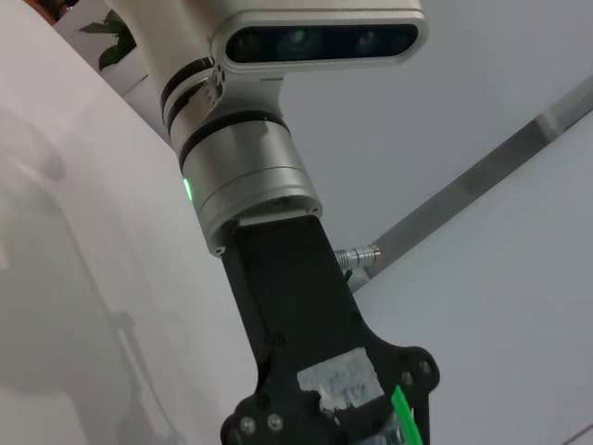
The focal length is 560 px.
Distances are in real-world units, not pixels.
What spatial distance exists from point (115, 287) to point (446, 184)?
0.586 m

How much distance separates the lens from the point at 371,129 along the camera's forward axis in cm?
76.7

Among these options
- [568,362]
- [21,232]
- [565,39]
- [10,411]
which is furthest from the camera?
[565,39]

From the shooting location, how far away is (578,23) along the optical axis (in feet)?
2.403

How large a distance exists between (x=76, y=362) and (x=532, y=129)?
71.0cm

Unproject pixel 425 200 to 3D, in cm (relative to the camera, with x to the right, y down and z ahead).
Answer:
(18.0, -3.4, 82.2)

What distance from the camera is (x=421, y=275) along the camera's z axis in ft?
2.593

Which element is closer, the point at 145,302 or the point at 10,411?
the point at 10,411

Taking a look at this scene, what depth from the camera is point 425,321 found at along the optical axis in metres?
0.726

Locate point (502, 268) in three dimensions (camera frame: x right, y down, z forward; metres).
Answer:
(0.246, 0.055, 0.695)

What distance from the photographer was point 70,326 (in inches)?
10.61

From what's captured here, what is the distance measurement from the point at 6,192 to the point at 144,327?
104mm

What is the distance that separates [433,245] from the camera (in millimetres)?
818

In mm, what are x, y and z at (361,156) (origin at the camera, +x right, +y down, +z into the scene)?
(82, -94, 782)

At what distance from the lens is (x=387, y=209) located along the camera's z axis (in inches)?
32.31

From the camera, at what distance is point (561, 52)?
0.747 m

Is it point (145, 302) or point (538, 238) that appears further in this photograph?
point (538, 238)

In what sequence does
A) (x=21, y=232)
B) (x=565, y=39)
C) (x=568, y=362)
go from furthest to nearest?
1. (x=565, y=39)
2. (x=568, y=362)
3. (x=21, y=232)

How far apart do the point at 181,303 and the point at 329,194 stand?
0.443m

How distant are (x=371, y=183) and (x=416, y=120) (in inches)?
4.16

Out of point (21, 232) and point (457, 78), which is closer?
point (21, 232)

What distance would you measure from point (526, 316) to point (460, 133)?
279 mm

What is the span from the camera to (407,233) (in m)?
0.842
